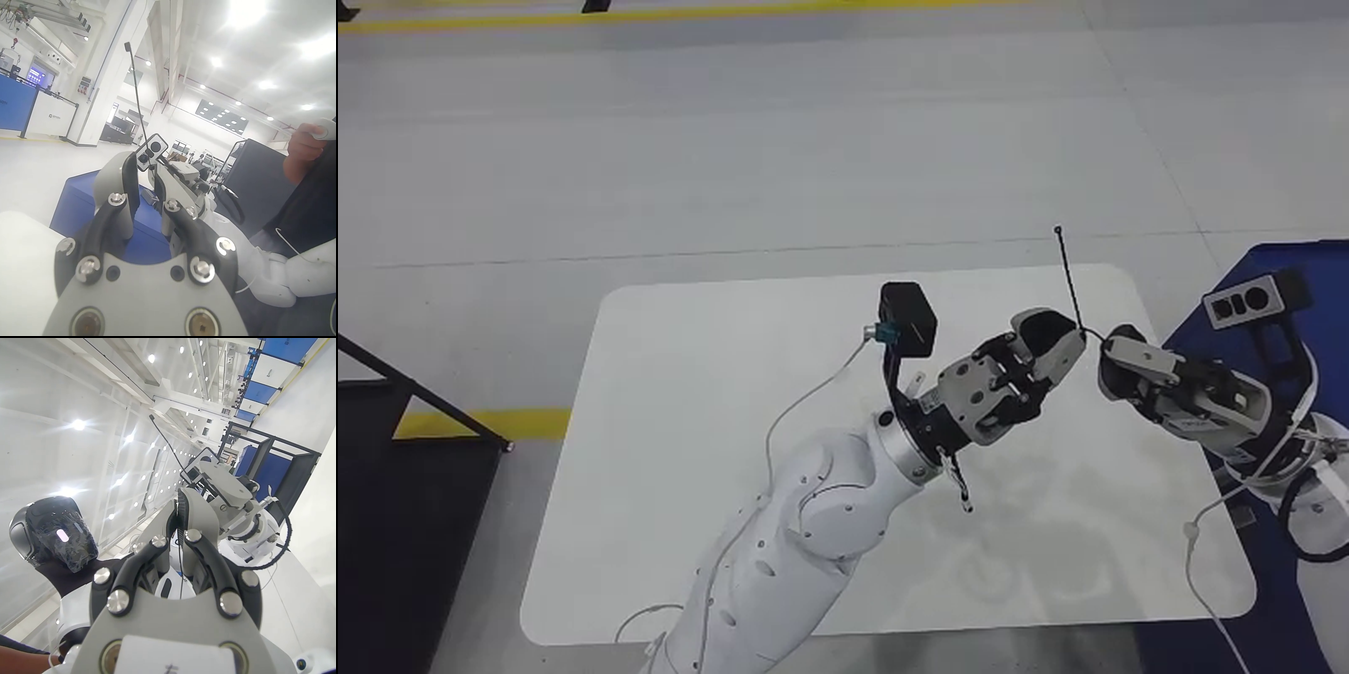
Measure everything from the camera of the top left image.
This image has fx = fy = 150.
- depth of the spot at pixel (289,111)
- approx. 19.3 feet
- Checking: how far is the spot at pixel (66,247) from the spot at pixel (15,299)?
- approx. 1.4 feet
- Measure how far the spot at pixel (220,33) and the spot at pixel (40,217) are from each other.
- approx. 20.0 feet
